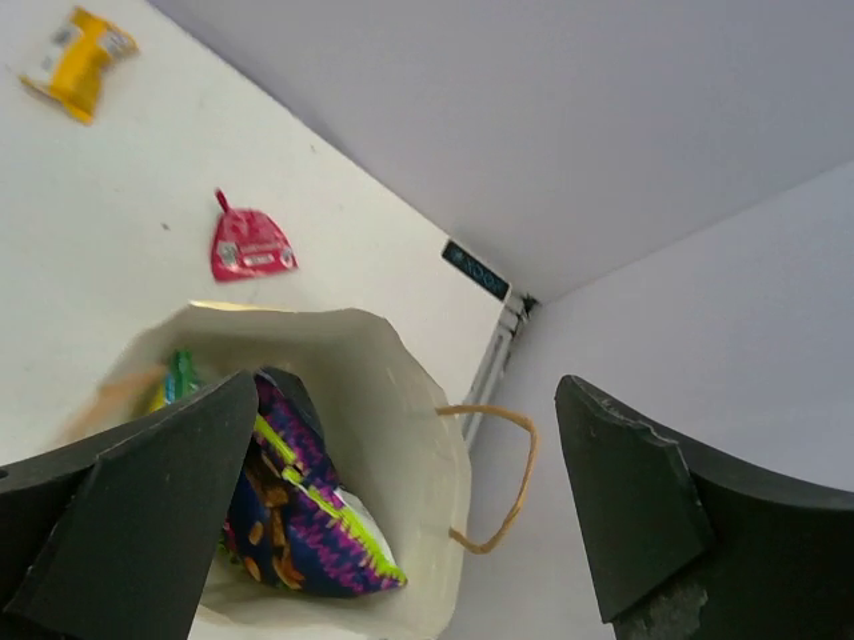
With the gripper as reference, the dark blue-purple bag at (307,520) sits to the left.
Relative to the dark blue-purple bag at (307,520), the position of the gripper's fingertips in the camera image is higher.
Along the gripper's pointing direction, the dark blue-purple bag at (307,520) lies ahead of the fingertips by 3.0 cm.
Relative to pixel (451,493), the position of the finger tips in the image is higher.
